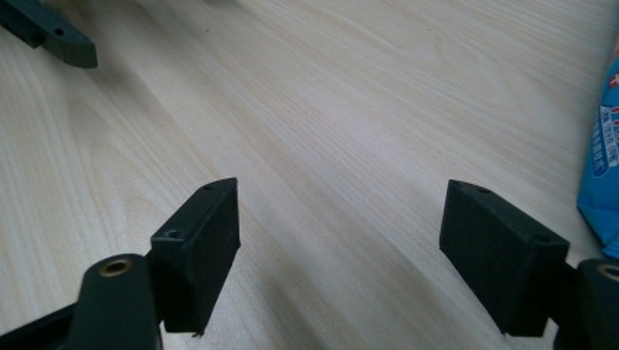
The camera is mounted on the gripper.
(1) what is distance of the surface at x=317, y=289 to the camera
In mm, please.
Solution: 114mm.
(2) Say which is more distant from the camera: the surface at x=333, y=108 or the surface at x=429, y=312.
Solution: The surface at x=333, y=108.
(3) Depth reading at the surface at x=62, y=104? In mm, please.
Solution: 175mm.
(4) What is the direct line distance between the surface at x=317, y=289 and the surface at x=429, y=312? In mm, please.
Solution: 39mm.
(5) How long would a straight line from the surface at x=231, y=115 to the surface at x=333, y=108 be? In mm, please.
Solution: 52mm.
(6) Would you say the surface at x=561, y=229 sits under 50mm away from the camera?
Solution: No.
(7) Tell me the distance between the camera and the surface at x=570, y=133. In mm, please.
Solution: 141mm.
